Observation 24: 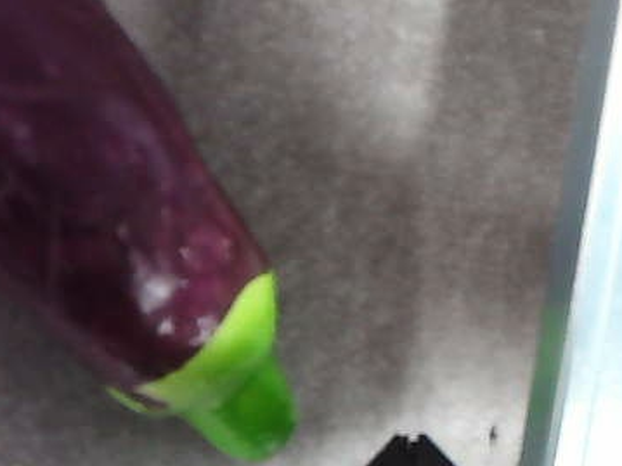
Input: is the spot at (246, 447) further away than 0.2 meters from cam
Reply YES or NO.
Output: NO.
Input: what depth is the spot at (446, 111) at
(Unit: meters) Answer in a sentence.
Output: The z-distance from the camera to the spot at (446, 111) is 0.142 meters.
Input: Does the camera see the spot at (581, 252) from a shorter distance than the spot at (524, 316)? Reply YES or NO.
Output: YES.
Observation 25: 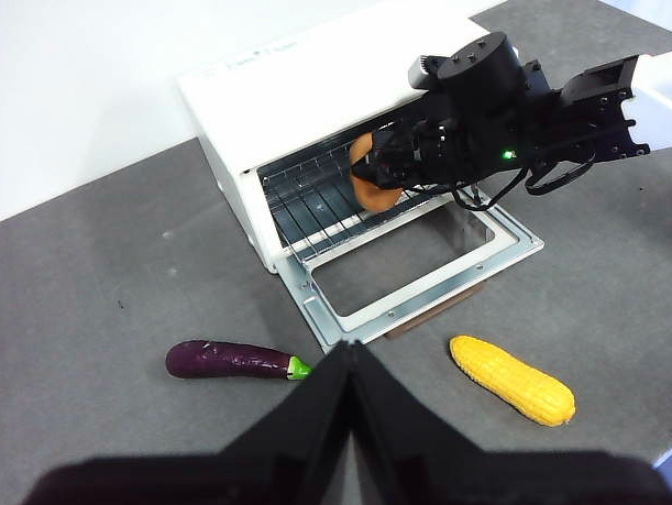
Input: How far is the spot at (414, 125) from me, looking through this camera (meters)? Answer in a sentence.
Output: From the lens, the spot at (414, 125) is about 0.511 meters away.
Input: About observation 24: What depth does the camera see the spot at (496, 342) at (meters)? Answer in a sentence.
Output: From the lens, the spot at (496, 342) is about 0.151 meters away.
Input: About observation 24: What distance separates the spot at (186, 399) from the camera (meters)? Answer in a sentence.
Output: By my estimate, the spot at (186, 399) is 0.100 meters from the camera.
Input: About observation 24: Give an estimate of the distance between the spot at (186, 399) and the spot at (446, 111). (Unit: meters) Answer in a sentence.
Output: As the crow flies, the spot at (186, 399) to the spot at (446, 111) is 0.072 meters.
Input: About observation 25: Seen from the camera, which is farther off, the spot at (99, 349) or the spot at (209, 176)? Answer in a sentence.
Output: Depth comparison of the spot at (99, 349) and the spot at (209, 176): the farther is the spot at (209, 176).
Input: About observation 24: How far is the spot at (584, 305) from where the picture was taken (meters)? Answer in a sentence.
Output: In camera coordinates, the spot at (584, 305) has a depth of 0.092 meters.
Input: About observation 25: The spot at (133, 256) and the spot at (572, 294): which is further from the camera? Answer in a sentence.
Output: Measured from the camera, the farther of the spot at (133, 256) and the spot at (572, 294) is the spot at (133, 256).
